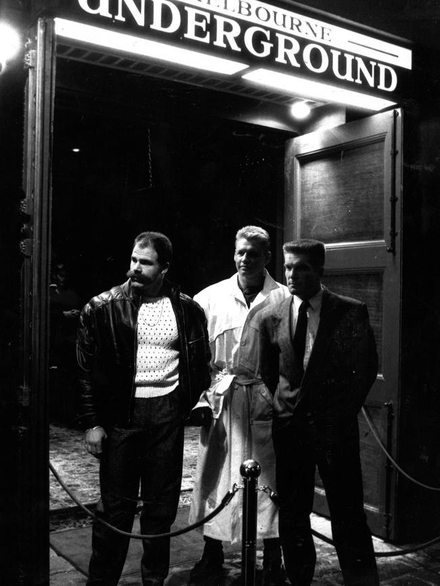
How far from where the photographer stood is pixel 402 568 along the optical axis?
444 cm

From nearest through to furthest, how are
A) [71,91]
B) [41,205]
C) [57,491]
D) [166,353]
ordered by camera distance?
[41,205]
[166,353]
[71,91]
[57,491]

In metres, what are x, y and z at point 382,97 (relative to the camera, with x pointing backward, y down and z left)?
(-4.53, -1.43, -1.19)

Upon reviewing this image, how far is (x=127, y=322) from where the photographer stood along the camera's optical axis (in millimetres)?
3760

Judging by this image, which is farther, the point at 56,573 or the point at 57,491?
the point at 57,491

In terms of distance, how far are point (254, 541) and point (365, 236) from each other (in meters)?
2.80

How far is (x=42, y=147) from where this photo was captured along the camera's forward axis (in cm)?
310

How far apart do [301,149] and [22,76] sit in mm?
3047

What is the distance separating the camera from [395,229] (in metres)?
4.79

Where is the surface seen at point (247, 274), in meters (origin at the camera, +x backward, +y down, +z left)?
(-4.43, -0.13, -0.20)

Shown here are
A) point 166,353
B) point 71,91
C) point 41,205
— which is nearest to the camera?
point 41,205

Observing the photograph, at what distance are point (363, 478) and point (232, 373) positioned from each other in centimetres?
162

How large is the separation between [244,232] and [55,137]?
524 cm

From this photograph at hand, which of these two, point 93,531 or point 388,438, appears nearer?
point 93,531

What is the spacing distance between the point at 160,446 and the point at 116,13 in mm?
2525

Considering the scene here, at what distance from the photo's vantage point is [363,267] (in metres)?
5.07

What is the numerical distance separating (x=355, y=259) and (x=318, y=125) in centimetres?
139

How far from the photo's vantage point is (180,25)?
3662 millimetres

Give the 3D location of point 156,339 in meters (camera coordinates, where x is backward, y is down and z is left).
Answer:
(-3.83, 0.29, 0.39)

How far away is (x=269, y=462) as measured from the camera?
14.2 feet

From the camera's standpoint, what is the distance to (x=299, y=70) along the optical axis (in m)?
4.08

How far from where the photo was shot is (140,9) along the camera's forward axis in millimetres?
3541

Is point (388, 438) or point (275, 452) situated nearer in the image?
point (275, 452)
